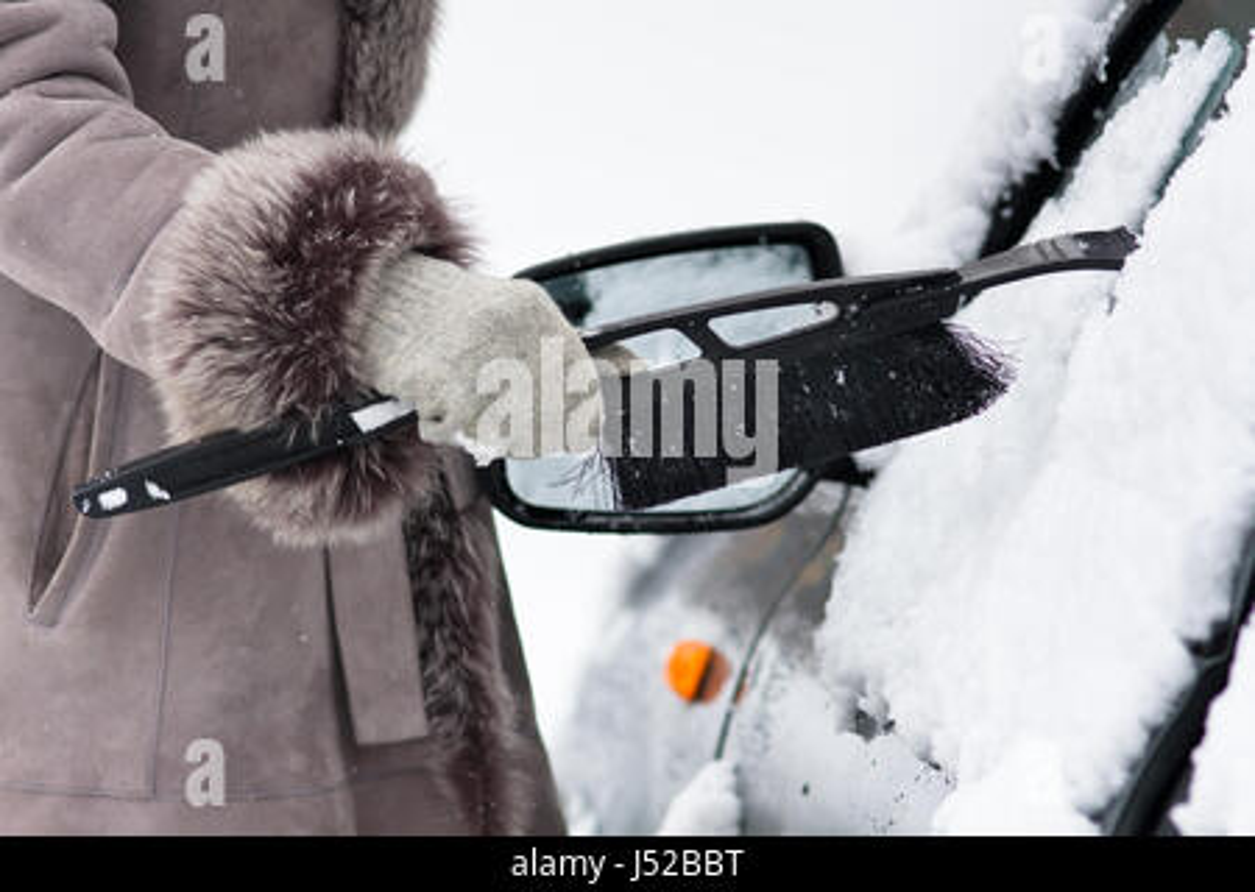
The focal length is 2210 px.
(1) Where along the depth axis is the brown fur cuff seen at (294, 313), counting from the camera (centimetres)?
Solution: About 103 centimetres
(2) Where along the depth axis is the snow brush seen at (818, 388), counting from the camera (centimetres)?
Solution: About 109 centimetres
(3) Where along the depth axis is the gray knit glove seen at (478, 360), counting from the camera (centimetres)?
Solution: About 97 centimetres
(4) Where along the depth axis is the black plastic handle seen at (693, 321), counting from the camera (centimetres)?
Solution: About 105 centimetres
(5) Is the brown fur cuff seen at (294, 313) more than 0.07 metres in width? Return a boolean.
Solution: True
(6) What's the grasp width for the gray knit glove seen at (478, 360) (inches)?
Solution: About 3 inches
